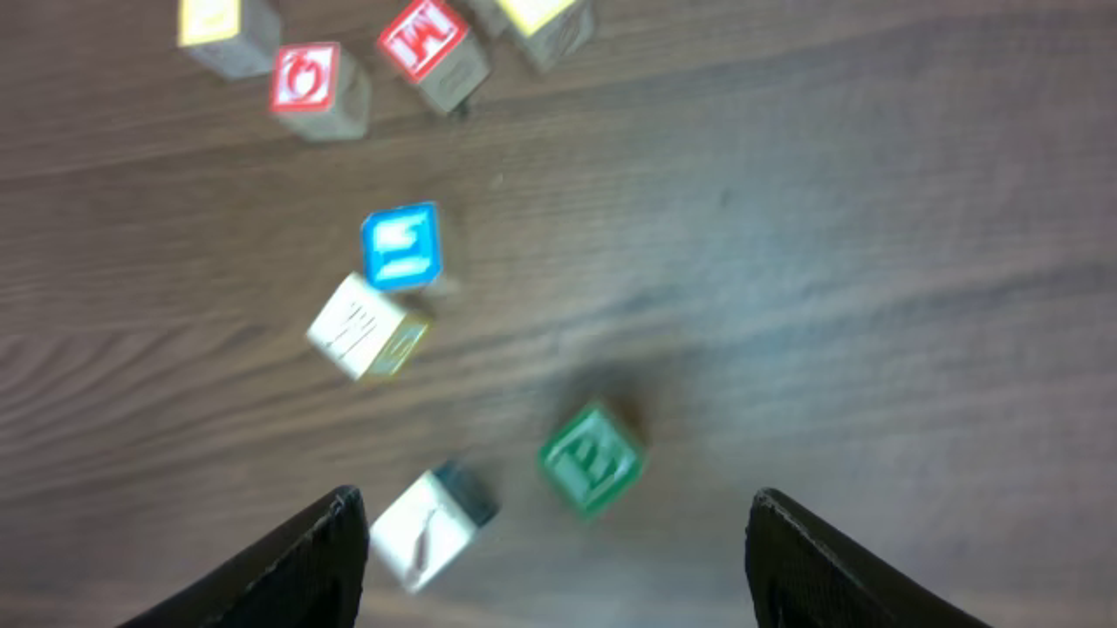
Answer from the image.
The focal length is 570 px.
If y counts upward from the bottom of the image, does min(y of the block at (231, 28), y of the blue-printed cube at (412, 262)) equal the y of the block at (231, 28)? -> No.
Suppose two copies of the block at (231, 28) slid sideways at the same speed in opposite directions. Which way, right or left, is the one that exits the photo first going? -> Left.
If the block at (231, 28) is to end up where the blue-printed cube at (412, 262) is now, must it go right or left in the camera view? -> Right.
